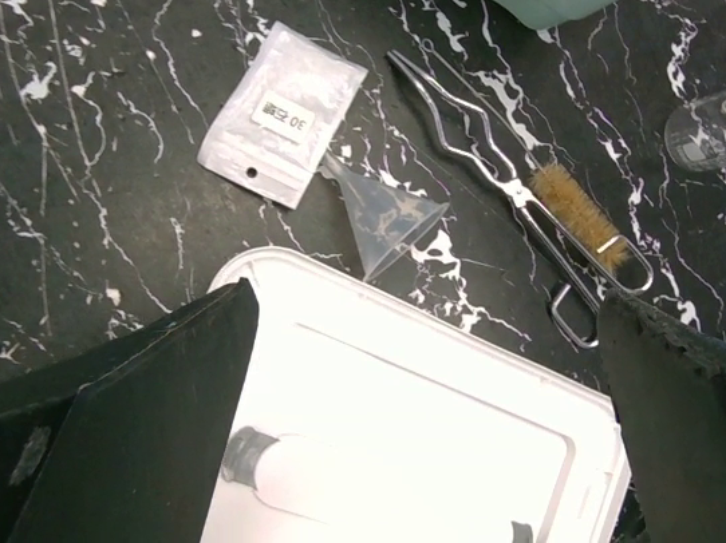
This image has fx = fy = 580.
Does the funnel fall outside a 0.4 m radius around the gripper's fingertips? True or false?
False
To get to the funnel, must the white packet move right or left in the picture?
Right
Locate the white packet first; is the white lid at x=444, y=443 on its left or right side in the image?
Right
Relative to the photo, should the white lid be pushed down or up so it arrives at the white packet?
Up
Would the gripper fingertips overshoot the white lid given a forward move of 0.03 m? True or false?
False
